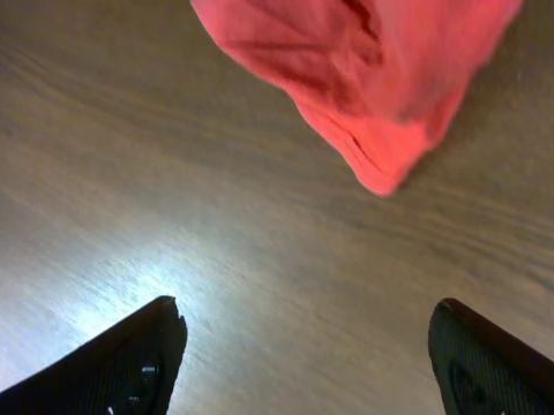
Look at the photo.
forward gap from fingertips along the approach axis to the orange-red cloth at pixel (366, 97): 5.1 in
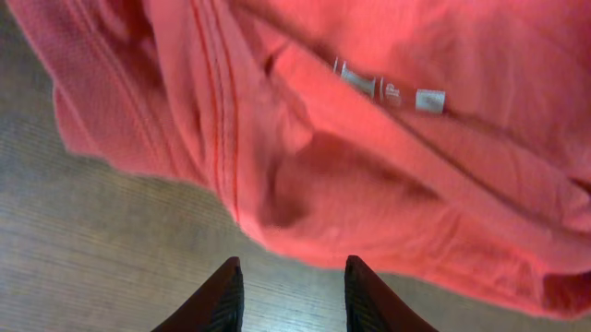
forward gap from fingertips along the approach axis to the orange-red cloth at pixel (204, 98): 2.3 in
